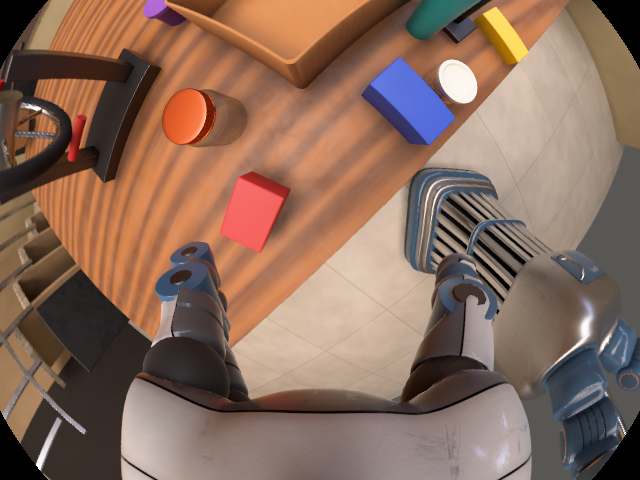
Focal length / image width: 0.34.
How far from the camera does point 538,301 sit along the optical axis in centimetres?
29.0

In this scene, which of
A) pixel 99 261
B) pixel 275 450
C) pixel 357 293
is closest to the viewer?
pixel 275 450

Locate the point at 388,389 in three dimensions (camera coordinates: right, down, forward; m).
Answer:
(0.733, 1.600, 1.881)

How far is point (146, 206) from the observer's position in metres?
0.30

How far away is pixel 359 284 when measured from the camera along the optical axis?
1.26 metres

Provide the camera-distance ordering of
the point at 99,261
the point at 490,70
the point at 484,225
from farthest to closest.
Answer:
the point at 484,225
the point at 99,261
the point at 490,70

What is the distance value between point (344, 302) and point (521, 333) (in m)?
1.07

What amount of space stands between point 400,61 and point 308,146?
0.15 m

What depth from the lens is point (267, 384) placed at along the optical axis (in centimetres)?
186.8

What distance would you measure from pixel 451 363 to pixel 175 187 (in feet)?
1.22

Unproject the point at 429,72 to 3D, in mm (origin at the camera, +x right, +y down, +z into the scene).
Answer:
(145, -222, 204)

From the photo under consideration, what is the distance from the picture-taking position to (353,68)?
21.2 centimetres

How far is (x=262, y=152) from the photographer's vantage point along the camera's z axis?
0.26m

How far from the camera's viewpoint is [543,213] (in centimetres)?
100.1

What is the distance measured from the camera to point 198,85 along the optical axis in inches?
8.56

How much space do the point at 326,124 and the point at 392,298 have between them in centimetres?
126.4

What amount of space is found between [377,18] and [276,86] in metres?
0.16

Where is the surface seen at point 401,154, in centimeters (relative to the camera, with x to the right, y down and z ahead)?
(10.7, -11.2, 25.8)

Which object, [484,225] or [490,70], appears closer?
[490,70]

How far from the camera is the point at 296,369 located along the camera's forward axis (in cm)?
169.5

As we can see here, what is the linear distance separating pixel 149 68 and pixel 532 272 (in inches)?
32.07

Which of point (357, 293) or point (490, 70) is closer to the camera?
point (490, 70)
